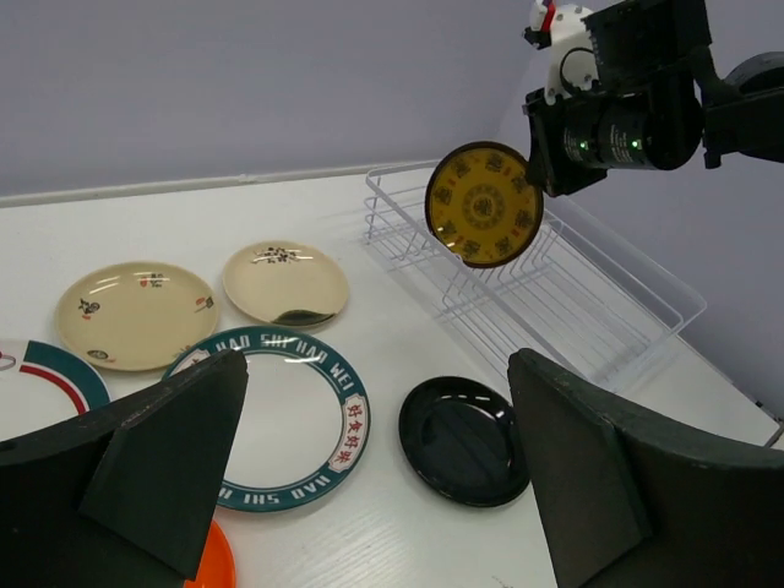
Going by the picture, should the orange plate at pixel x=216, y=570 be shifted right or left to make it more off-centre?
left

Pushing the orange plate at pixel x=216, y=570 from its right side in the image, would it travel toward the edge or the middle of the photo?
the edge

